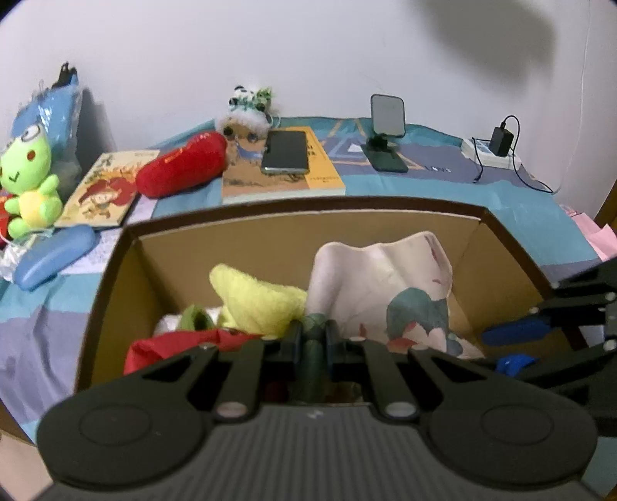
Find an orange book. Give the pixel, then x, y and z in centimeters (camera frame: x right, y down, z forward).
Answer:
[325,172], at (1.6, -12.7, 43.0)

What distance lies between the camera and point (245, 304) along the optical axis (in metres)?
0.15

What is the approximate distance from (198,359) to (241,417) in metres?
0.03

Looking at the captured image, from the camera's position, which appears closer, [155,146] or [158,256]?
[158,256]

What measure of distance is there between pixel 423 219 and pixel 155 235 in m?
0.22

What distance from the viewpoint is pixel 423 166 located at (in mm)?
509

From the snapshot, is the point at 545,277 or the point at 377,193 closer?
the point at 545,277

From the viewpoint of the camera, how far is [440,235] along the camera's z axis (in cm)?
24.8

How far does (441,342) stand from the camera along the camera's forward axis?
0.16m

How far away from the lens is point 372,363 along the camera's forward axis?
8.1 centimetres

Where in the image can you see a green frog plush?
(29, 181)

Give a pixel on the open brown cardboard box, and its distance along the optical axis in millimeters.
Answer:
(270, 231), 216 millimeters

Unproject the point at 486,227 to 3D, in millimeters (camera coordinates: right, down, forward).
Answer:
(158, -25, 230)

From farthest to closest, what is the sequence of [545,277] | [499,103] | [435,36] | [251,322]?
[499,103]
[435,36]
[545,277]
[251,322]

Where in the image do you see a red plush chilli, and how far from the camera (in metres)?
(181, 166), 0.368 metres

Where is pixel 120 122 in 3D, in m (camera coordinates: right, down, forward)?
(-0.412, -0.280, 0.454)

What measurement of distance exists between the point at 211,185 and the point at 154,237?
9.58 inches

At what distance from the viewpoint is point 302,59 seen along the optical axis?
453 millimetres

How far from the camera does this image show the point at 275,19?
385 millimetres

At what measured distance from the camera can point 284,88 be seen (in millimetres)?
493

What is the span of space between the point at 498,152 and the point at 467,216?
18.02 inches

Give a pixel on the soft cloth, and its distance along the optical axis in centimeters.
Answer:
(390,285), 18.4 centimeters

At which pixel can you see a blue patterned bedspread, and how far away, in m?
(521,200), 0.452 m
